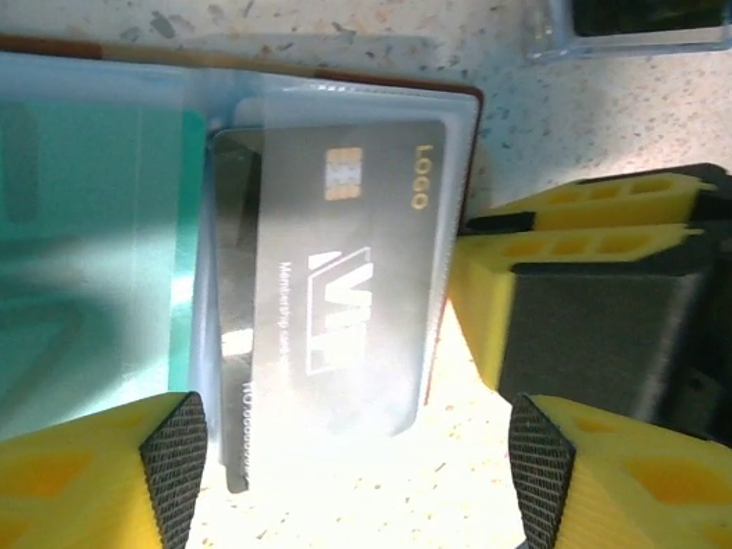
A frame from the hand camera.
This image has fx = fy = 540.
Which side edge of the image does the teal credit card @ column 52, row 213 fail to be nearer to than the shiny grey credit card @ column 327, row 209, left or right?
Options: left | right
right

To set a block down between the teal credit card @ column 52, row 213 and the shiny grey credit card @ column 327, row 209 in the image, which side of the teal credit card @ column 52, row 213 should it go on, right or left?
Options: left | right
right

